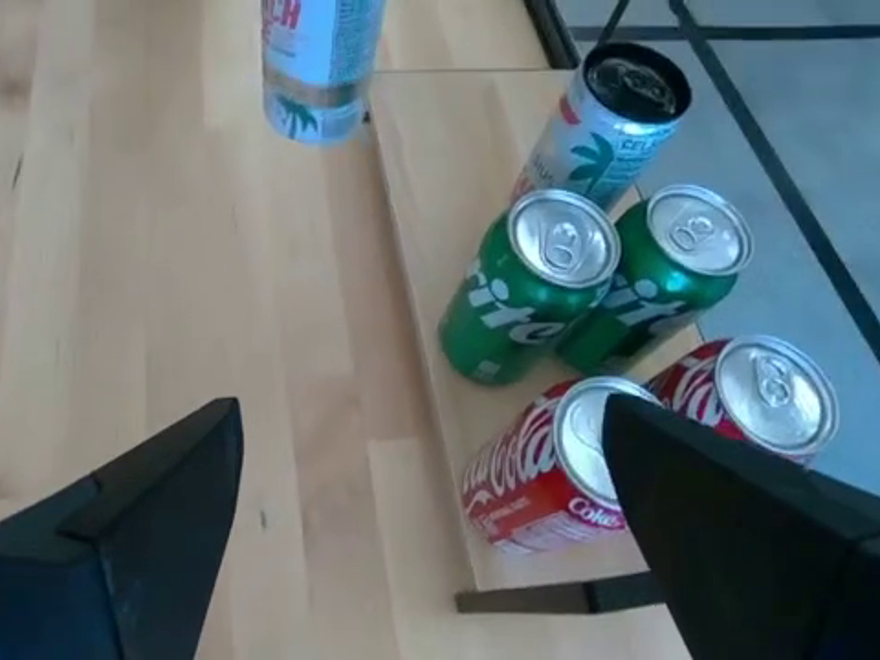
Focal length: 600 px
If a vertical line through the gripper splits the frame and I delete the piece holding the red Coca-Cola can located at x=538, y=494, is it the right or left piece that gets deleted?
Right
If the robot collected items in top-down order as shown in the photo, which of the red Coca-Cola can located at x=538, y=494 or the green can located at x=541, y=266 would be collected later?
The red Coca-Cola can
